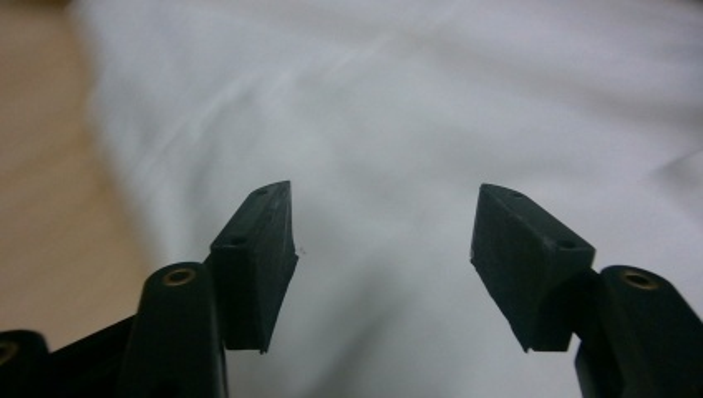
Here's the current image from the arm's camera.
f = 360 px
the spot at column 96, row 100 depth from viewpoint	227 mm
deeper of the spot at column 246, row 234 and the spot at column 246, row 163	the spot at column 246, row 163
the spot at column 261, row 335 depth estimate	77 mm
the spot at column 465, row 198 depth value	213 mm
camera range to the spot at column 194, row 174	202 mm
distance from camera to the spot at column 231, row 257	71 mm
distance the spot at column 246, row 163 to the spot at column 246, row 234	145 mm
